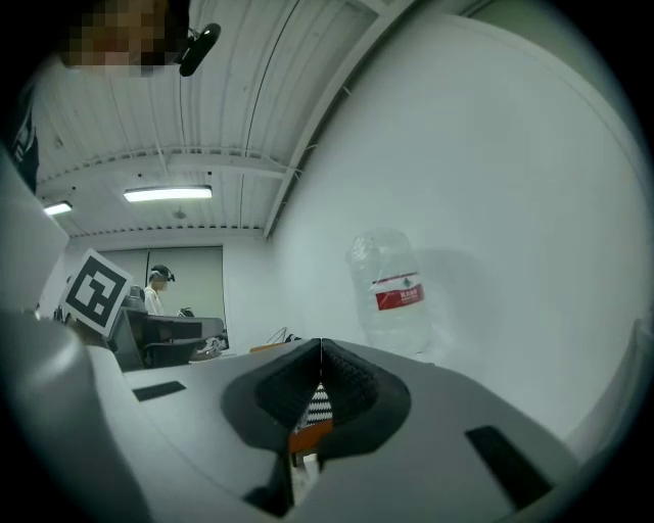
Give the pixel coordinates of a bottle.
(393, 290)

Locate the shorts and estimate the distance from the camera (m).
I don't see the shorts anywhere in the frame.

